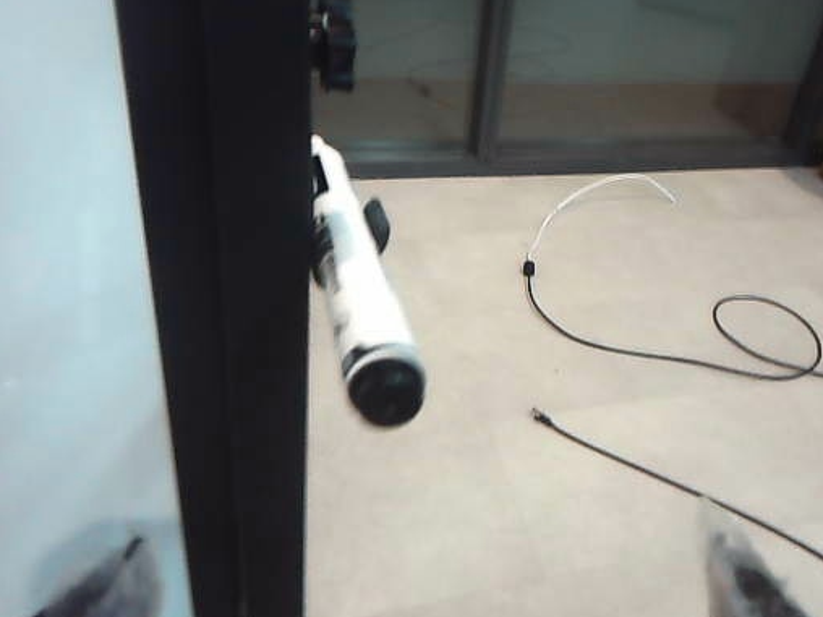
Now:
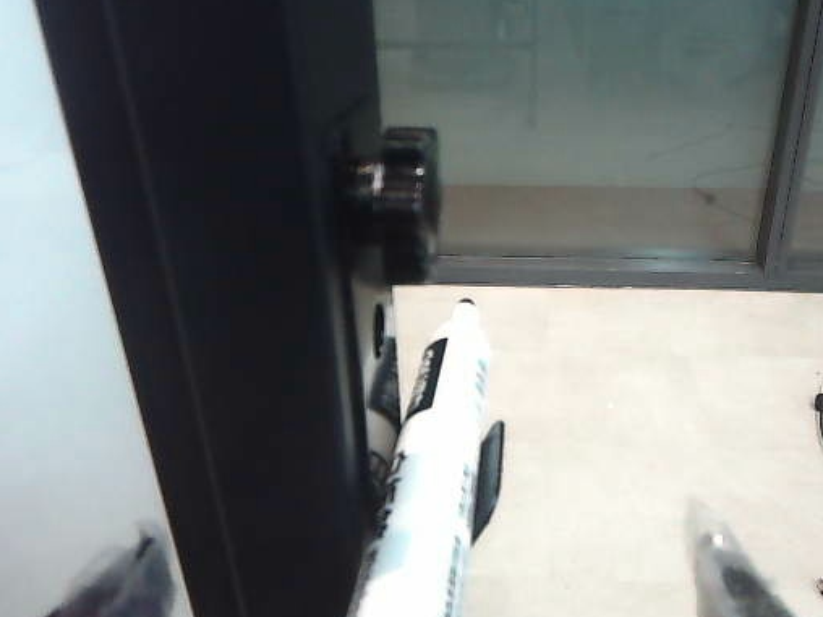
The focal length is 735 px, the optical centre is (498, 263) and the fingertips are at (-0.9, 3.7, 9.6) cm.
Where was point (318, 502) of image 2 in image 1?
[287, 234]
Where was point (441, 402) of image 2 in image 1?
[332, 186]
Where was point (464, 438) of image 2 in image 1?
[356, 205]
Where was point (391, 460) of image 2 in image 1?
[314, 220]
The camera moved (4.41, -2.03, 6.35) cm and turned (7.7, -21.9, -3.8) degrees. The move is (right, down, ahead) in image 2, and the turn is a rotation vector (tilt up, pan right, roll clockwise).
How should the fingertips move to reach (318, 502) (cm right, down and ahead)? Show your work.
Match in image 1: (287, 234)
Lens distortion: small
Without the rotation = (287, 234) rotated by (-7.7, 21.9, 3.8) degrees = (573, 329)
Parallax in x = 573 − 318 = 255 px
Pixels from centre = 573 − 498 = 75 px
Depth = (focal length × move right − pixels from centre × move ahead) ÷ parallax = (735 × 4.41 − 75 × 6.35) ÷ 255 = (3241.35 − 476.25) ÷ 255 = 2765.1 ÷ 255 = 10.8 cm
Right of the camera = (x − centre x) × depth ÷ focal length = (318 − 498) × 10.8 ÷ 735 = -2.6 cm
Down from the camera = (y − centre y) × depth ÷ focal length = (502 − 263) × 10.8 ÷ 735 = 3.5 cm
Offset = (right, down, depth) − fingertips = (-2.6, 3.5, 10.8) − (-0.9, 3.7, 9.6) = (-1.7, -0.2, 1.2) cm
Between the fingers? maybe
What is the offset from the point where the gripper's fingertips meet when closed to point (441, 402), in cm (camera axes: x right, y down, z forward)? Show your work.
Match in image 1: (332, 186)
Lens distortion: small
Without the rotation = (332, 186) rotated by (-7.7, 21.9, 3.8) degrees = (619, 285)
Parallax in x = 619 − 441 = 178 px
Pixels from centre = 619 − 498 = 121 px
Depth = (focal length × move right − pixels from centre × move ahead) ÷ parallax = (735 × 4.41 − 121 × 6.35) ÷ 178 = (3241.35 − 768.35) ÷ 178 = 2473 ÷ 178 = 13.9 cm
Right of the camera = (x − centre x) × depth ÷ focal length = (441 − 498) × 13.9 ÷ 735 = -1.1 cm
Down from the camera = (y − centre y) × depth ÷ focal length = (402 − 263) × 13.9 ÷ 735 = 2.6 cm
Offset = (right, down, depth) − fingertips = (-1.1, 2.6, 13.9) − (-0.9, 3.7, 9.6) = (-0.2, -1.1, 4.3) cm
Between the fingers? no
